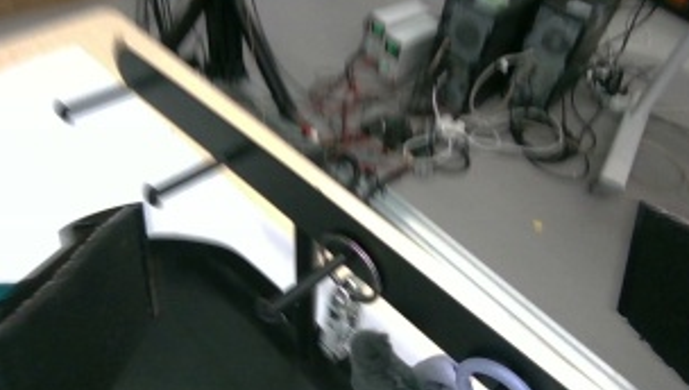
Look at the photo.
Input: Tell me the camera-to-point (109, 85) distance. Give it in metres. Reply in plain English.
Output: 0.51 meters or so.
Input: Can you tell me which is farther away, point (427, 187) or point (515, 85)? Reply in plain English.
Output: It's point (515, 85).
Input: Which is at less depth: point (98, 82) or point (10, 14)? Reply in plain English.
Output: Point (98, 82) sits closer.
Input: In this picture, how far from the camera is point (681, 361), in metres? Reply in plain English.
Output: Depth: 0.08 meters.
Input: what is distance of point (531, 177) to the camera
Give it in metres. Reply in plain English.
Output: I'd say 1.45 meters.
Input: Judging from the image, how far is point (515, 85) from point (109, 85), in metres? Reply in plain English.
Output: roughly 1.37 meters
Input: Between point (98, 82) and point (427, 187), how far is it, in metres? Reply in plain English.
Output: roughly 1.01 meters
